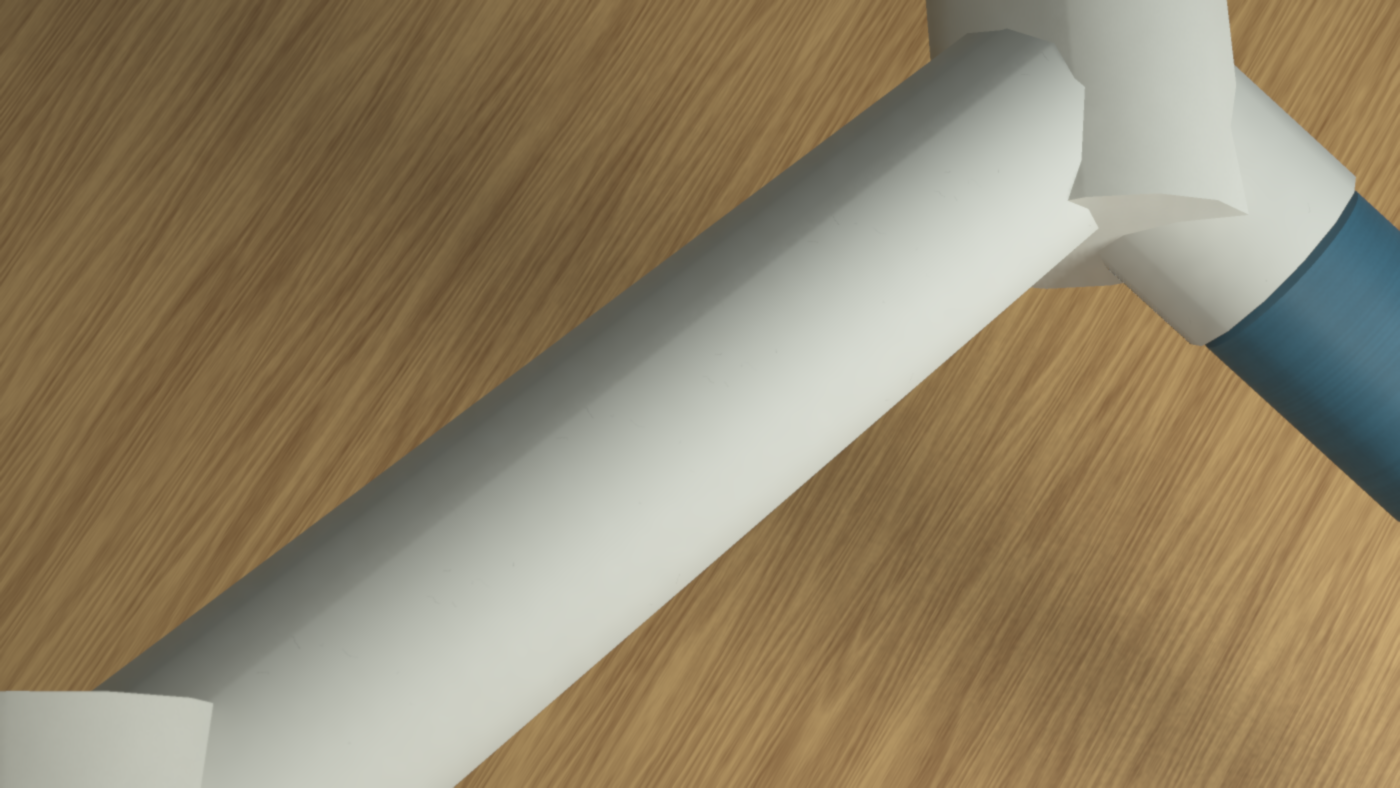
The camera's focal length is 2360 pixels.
> What's the distance from my viewpoint to the spot at [379, 573]?
48.0 centimetres
> Give the depth of the spot at [514, 495] relative to the camera.
49.7 centimetres
> Tell me the distance from the camera to the spot at [714, 319].
53.4 centimetres
> Based on this photo, what's the distance between the spot at [816, 350] and the spot at [714, 319]?
2.6 centimetres
> What is the true 3D distance from the spot at [514, 495] to the spot at [516, 363]?
42.3 centimetres
